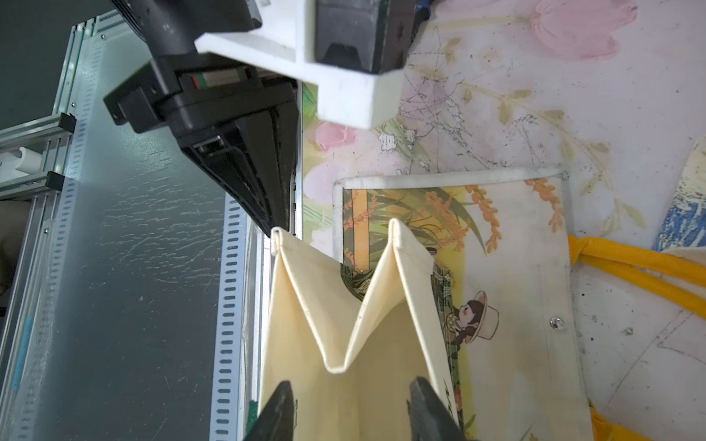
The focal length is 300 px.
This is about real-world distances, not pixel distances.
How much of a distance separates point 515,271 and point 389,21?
0.290 meters

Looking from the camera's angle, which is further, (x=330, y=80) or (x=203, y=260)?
(x=203, y=260)

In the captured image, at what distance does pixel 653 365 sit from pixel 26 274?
91.9 cm

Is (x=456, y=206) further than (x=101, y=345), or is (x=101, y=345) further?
(x=101, y=345)

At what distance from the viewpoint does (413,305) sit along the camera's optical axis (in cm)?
11.4

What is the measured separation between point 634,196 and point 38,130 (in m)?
0.984

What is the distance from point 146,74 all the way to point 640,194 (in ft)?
1.391

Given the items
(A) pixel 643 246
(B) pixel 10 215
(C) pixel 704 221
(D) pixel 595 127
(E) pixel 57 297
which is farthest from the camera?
(B) pixel 10 215

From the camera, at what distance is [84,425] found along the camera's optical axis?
1.430 feet

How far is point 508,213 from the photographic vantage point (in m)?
0.331

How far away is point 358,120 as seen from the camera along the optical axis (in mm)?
121

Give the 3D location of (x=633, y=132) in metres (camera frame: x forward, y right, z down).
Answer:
(0.327, 0.297, -0.086)

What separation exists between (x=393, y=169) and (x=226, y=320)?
29.6 cm

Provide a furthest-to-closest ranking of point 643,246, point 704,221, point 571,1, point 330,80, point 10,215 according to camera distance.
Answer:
1. point 10,215
2. point 571,1
3. point 643,246
4. point 704,221
5. point 330,80

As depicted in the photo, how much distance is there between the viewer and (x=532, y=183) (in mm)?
325

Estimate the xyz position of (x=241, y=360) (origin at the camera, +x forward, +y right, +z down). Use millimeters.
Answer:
(391, -145, 171)

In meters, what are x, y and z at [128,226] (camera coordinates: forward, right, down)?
(0.505, -0.378, 0.010)

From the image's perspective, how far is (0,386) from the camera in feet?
1.647

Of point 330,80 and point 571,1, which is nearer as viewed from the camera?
point 330,80

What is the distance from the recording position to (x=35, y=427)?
46.1 centimetres

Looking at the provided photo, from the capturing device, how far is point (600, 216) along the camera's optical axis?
1.047ft

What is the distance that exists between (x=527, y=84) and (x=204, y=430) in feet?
1.870

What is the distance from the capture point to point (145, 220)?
497 mm
